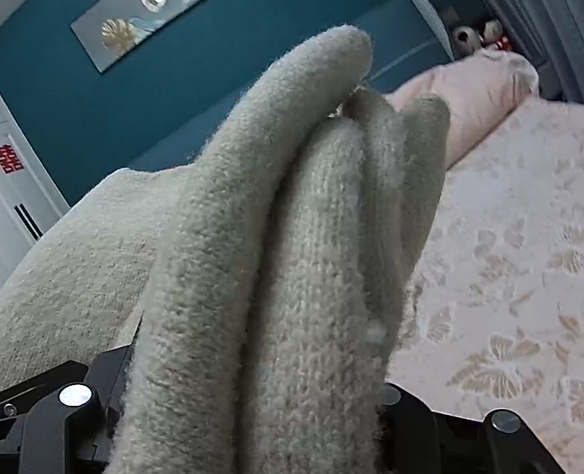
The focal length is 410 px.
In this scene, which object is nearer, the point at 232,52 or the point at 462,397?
the point at 462,397

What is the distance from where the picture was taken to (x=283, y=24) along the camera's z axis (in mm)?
1955

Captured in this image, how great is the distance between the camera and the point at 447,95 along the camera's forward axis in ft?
4.53

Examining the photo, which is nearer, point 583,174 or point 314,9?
point 583,174

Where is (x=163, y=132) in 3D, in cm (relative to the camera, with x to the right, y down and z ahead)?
(-69.2, -57.0, 213.6)

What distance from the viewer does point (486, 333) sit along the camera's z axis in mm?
600

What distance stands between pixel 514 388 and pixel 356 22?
6.237ft

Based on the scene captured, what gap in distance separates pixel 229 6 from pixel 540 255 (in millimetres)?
1936

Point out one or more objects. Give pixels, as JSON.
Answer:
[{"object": "garment", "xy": [292, 247]}]

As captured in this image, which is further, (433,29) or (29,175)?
(29,175)

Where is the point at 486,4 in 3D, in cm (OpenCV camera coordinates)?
(115.7, -126.9, 189.5)

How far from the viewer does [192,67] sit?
2.03 meters

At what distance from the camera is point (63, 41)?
197.6 cm

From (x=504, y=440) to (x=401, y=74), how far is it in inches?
79.59

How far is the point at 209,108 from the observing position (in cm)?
203.6

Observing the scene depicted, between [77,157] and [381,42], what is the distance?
5.990ft

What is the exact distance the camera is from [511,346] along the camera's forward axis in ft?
1.78

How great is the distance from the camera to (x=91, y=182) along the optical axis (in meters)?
2.23
